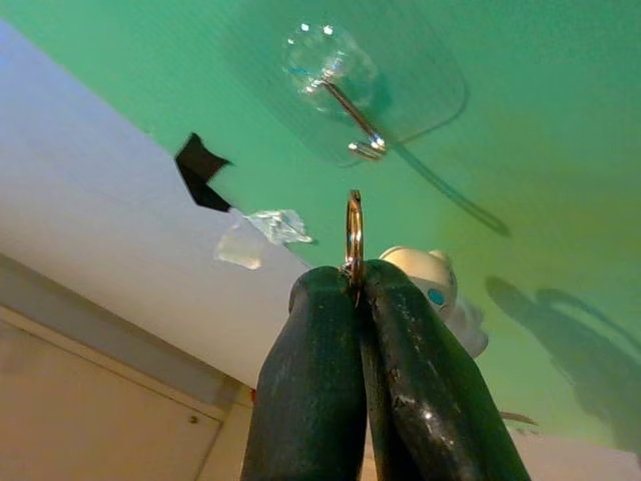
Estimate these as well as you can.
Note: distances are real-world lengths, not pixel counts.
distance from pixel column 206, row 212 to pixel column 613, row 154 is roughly 18.7 centimeters
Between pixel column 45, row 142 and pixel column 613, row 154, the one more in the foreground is pixel column 613, row 154.
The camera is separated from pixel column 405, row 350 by 6.4 centimeters.
